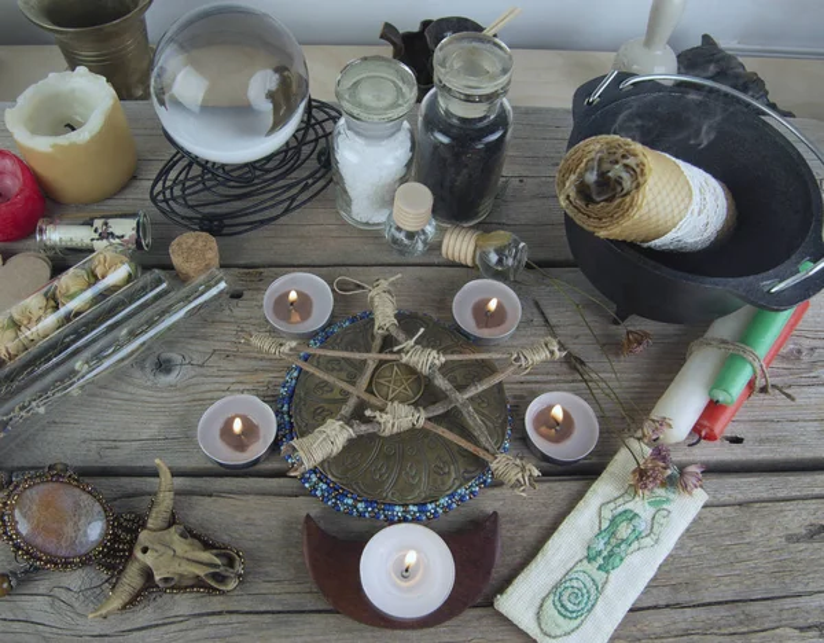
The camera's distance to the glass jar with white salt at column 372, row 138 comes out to 59.5 cm.
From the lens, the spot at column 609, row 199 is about 51.3 cm away.
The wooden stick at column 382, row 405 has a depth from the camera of 55.3 cm.
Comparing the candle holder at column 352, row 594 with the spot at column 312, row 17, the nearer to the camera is the candle holder at column 352, row 594.
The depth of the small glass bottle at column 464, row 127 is 59.0 cm.
